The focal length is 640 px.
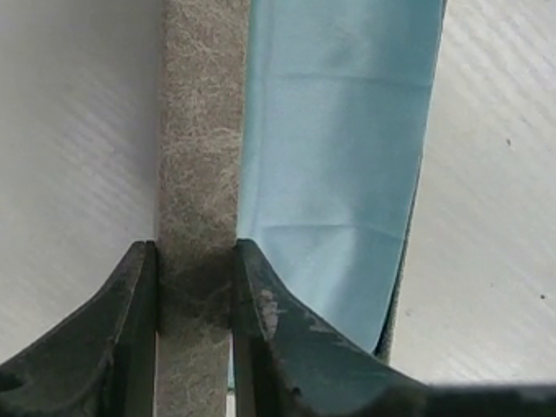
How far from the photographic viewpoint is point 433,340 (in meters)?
0.251

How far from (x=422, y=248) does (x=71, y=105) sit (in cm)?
13.1

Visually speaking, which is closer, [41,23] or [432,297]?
[41,23]

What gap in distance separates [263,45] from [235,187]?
0.260 ft

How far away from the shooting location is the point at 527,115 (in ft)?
0.729

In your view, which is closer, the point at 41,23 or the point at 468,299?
the point at 41,23

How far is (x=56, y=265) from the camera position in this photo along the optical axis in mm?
219

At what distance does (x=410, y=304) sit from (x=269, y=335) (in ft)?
0.532

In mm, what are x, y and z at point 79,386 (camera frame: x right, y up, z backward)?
(-21, -19, -68)

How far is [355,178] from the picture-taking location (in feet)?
0.703

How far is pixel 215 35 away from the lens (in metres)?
0.117

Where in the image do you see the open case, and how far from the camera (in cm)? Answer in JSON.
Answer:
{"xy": [341, 87], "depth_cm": 20.3}

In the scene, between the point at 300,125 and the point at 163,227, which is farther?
the point at 300,125

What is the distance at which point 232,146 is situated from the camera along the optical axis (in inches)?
4.91

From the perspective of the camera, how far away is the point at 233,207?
130 mm

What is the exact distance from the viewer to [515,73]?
0.709 feet

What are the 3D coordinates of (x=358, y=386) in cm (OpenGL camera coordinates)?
(0.8, -1.9, -7.1)

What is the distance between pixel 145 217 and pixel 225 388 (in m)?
0.087
